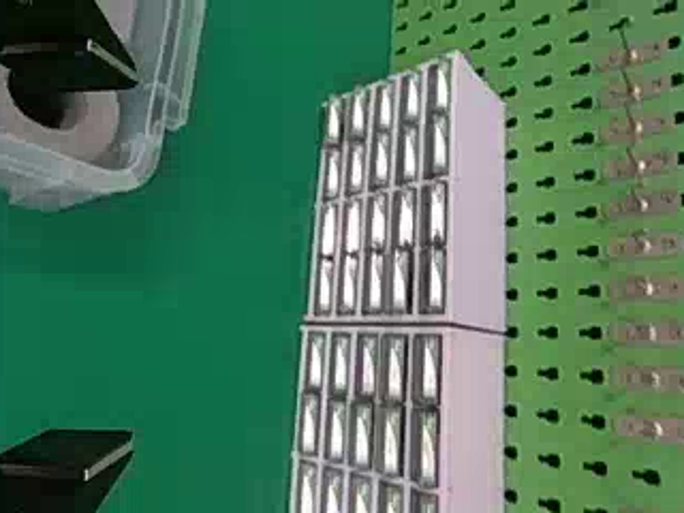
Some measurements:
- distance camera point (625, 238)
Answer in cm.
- It's roughly 52.7 centimetres from the lens.
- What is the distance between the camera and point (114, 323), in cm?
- I'd say 44.6 centimetres.
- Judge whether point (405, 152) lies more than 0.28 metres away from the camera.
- Yes
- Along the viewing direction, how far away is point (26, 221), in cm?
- It's about 40.0 centimetres away.
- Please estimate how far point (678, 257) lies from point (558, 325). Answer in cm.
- Just about 14.9 centimetres.
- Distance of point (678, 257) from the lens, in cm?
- Its depth is about 48.9 centimetres.
